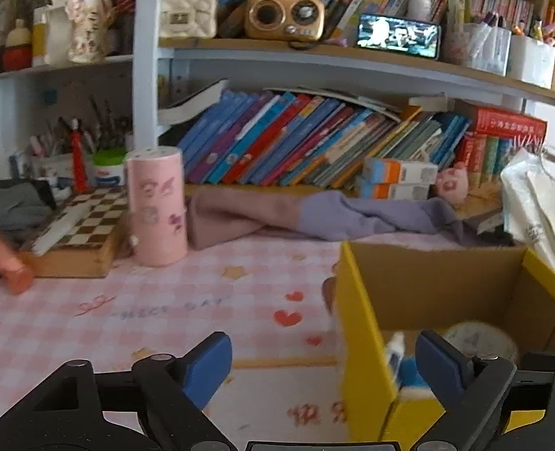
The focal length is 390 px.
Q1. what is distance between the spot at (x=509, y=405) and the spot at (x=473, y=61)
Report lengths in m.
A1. About 0.693 m.

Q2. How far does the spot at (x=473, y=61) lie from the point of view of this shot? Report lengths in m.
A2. About 0.598 m.

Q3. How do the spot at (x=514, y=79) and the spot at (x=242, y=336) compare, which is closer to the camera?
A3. The spot at (x=242, y=336).

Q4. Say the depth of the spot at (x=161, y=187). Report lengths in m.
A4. About 0.510 m.

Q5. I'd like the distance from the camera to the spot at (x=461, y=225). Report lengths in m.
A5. About 0.663 m.

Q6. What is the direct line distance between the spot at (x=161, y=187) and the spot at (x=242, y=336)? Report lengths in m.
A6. About 0.230 m.

